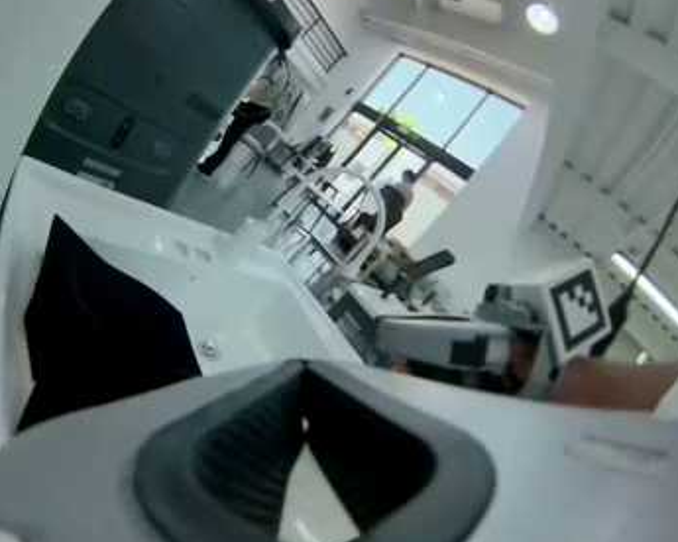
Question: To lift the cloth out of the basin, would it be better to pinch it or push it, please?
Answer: Pinch

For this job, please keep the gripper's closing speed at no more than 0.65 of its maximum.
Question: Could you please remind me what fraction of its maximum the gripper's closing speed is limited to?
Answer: The closing speed is limited to 0.65 of its maximum.

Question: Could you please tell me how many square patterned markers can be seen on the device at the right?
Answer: One marker

Question: Is it the case that the spot near (103,326) is closer to the camera than the surface at (513,132)? True or false?
Answer: true

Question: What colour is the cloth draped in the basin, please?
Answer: Black

